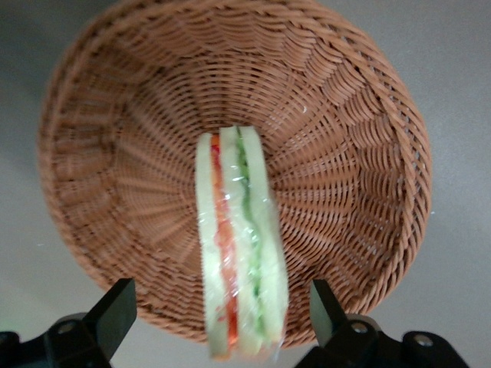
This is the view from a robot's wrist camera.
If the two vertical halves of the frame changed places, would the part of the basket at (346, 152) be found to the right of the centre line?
no

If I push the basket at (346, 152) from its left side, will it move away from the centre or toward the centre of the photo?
away from the centre

